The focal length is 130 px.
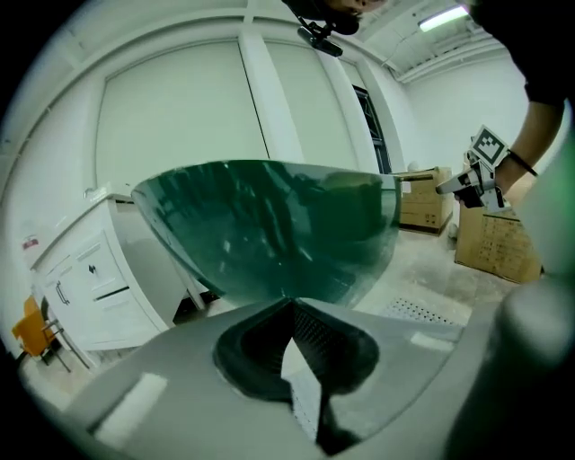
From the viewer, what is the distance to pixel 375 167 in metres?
1.064

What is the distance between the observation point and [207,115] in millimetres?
727

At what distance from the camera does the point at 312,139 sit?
96.0 cm

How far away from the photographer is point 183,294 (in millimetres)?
706

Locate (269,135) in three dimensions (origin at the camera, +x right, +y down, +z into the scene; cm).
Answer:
(-14.6, -69.6, 85.7)

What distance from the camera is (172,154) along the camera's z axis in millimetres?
708

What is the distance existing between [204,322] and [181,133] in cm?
122.2

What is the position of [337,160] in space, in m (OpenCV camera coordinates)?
(0.414, -0.612, 1.057)

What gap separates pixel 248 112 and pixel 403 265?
1.567 meters

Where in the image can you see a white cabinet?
[81,288]

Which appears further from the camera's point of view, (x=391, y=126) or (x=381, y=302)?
(x=391, y=126)

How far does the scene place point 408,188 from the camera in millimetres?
923

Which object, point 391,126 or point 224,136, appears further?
point 391,126

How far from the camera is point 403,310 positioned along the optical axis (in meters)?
0.450

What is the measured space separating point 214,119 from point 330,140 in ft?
3.056

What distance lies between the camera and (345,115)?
976 mm

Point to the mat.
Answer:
(414,309)

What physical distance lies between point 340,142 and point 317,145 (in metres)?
0.233

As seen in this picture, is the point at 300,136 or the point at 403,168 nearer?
the point at 300,136
